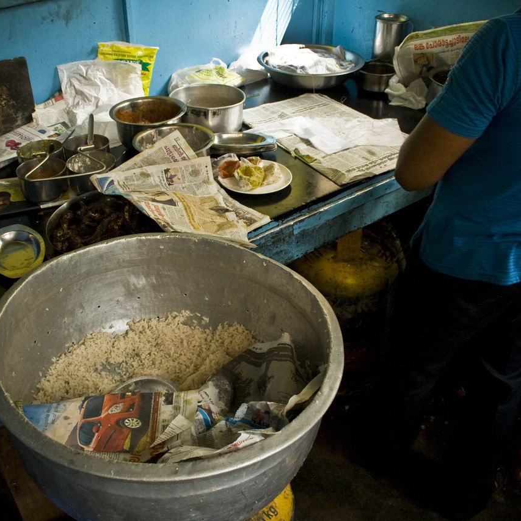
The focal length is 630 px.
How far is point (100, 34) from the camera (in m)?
2.014
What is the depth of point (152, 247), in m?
1.366
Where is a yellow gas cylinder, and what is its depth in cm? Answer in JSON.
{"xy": [357, 284], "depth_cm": 200.3}
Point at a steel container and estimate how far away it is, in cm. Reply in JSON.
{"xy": [313, 78], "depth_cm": 222.2}
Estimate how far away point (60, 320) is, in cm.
134.2
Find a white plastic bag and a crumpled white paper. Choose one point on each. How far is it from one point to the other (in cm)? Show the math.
White plastic bag: pixel (98, 86), depth ≈ 200.2 cm
Crumpled white paper: pixel (307, 133), depth ≈ 198.6 cm
Difference across the image ≈ 67.8 cm
Depth difference = 200.2 − 198.6 = 1.6 cm
Total distance = √(difference across the image² + depth difference²) = √(67.8² + 1.6²) = 67.8 cm
